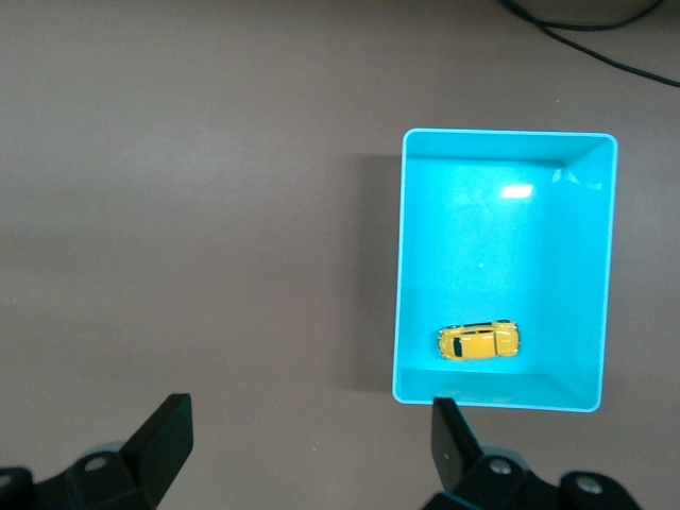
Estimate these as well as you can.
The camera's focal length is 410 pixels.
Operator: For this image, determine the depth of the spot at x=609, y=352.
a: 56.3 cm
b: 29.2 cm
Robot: a: 56.3 cm
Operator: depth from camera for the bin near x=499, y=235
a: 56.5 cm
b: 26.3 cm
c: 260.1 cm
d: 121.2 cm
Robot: a: 56.5 cm
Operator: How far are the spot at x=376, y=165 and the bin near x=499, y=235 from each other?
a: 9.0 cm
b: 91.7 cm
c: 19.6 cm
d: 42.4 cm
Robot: c: 19.6 cm
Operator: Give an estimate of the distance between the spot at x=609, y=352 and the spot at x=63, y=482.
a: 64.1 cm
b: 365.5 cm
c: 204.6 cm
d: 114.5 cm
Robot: a: 64.1 cm
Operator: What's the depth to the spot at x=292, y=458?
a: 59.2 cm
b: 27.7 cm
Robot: a: 59.2 cm
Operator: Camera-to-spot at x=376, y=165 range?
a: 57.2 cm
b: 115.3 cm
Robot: a: 57.2 cm
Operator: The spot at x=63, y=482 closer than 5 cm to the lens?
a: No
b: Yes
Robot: a: No
